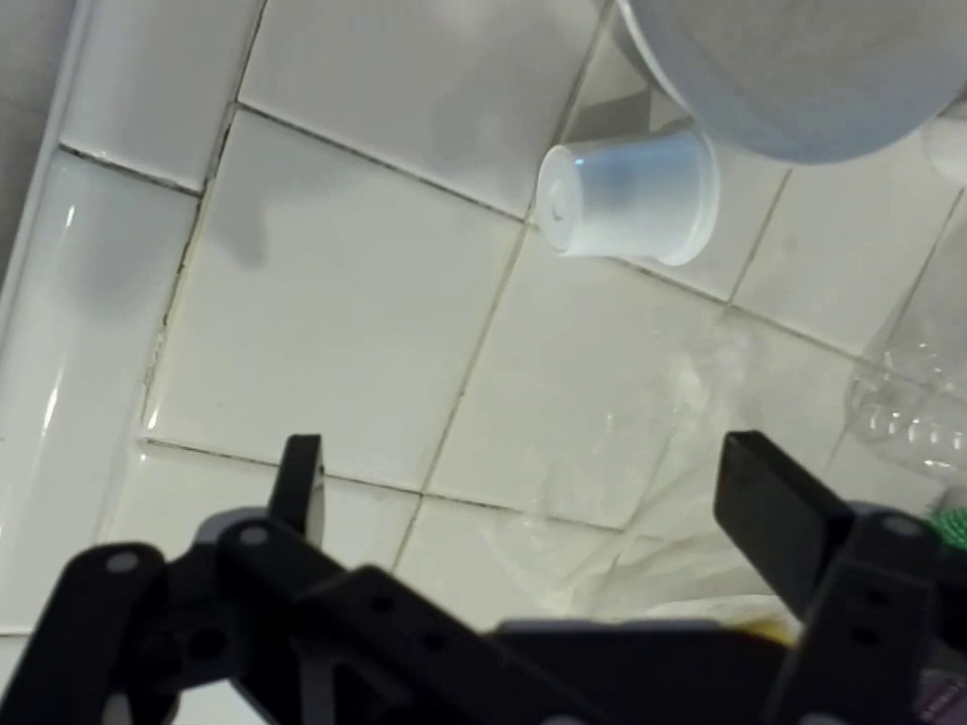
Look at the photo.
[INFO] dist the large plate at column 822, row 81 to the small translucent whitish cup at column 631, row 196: 9.7 centimeters
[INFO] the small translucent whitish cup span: 5.9 centimeters
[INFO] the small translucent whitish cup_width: 4.0 centimeters
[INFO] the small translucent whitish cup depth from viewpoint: 23.7 centimeters
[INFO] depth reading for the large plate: 26.6 centimeters
